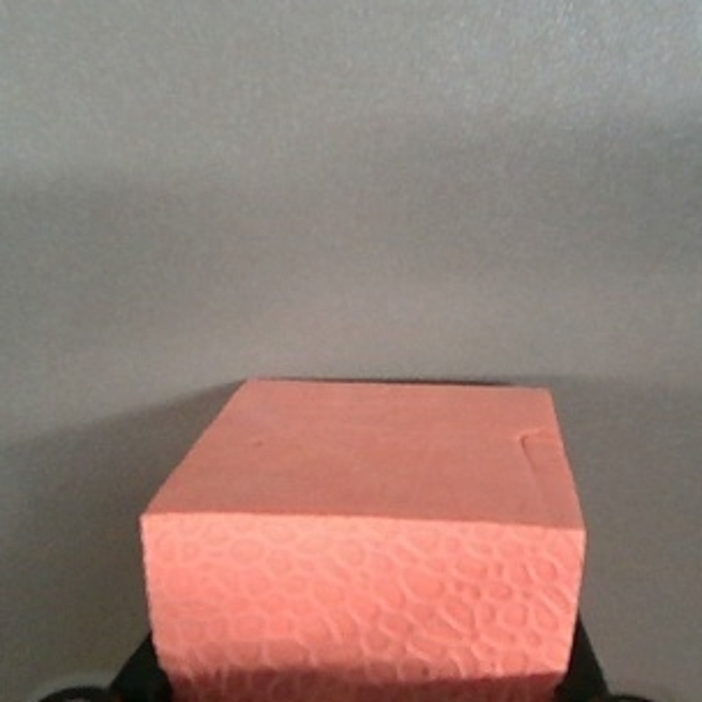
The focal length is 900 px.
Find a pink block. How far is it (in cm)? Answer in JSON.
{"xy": [366, 546], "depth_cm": 11.7}
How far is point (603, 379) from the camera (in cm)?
18.7
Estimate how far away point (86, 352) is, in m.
0.168
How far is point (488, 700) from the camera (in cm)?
12.2
